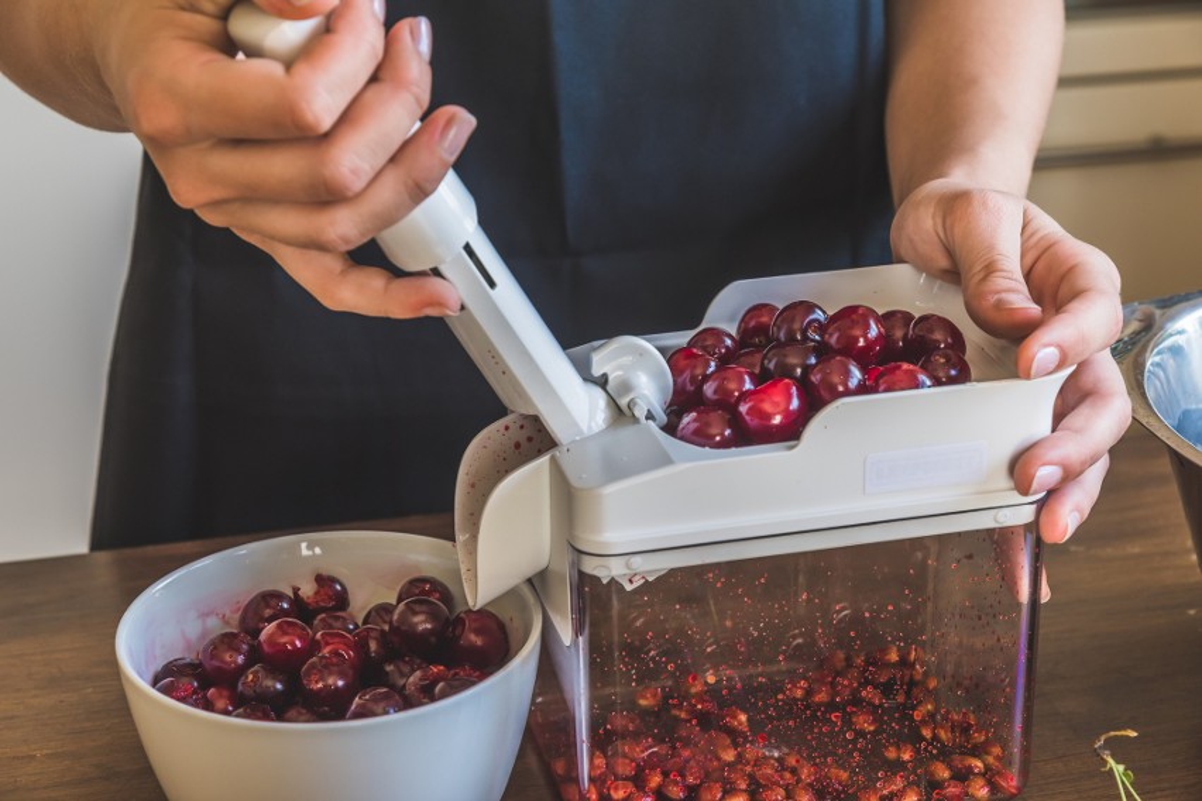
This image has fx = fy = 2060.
1. Compute the depth of the dark red cherry at (772, 412) in camera coordinates. I need it in meters. Use a full sentence.
In this image, the depth of the dark red cherry at (772, 412) is roughly 0.698 m.
2. Distance of the white label on pitter at (924, 467) from the lens (meters)? Use a full sentence.
The range from the camera to the white label on pitter at (924, 467) is 0.692 m.
3. What's the depth to pixel (850, 625) (meters)? Use a full sentence.
The range from the camera to pixel (850, 625) is 0.718 m.
4. How far away from the viewer does pixel (673, 515) sit (meters)? Use a full sentence.
Measured from the camera, pixel (673, 515) is 0.679 m away.
5. How far away does pixel (879, 481) sit from the point where this was shot (meters)? Use a full sentence.
Seen from the camera, pixel (879, 481) lies at a depth of 0.690 m.
